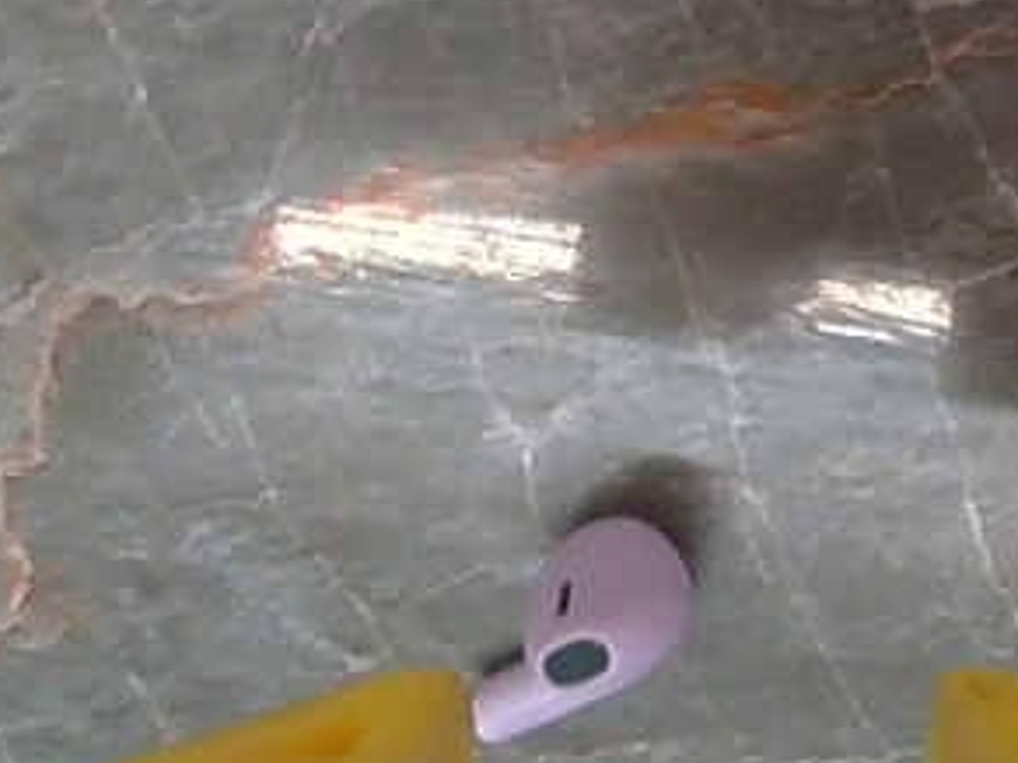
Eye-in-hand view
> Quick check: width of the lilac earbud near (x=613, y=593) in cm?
About 1.2 centimeters.
